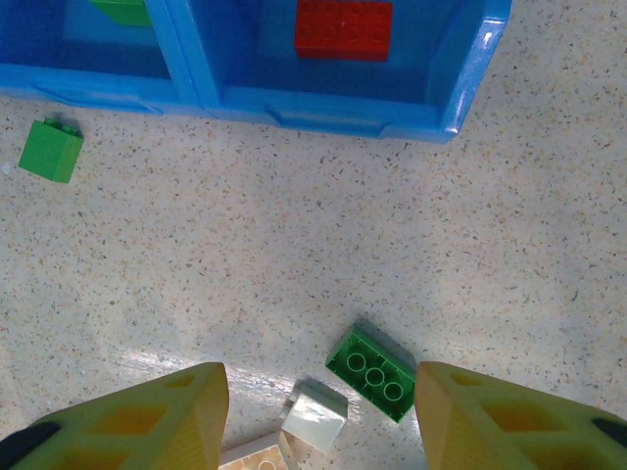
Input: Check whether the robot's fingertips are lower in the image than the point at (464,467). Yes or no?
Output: no
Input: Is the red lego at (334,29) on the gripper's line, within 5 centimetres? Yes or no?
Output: no
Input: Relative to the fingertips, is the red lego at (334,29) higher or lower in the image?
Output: higher
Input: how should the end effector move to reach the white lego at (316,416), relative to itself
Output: left: 0.1 centimetres, then down: 16.3 centimetres, then forward: 12.1 centimetres
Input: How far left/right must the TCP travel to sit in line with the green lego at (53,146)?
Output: left: 19.8 centimetres
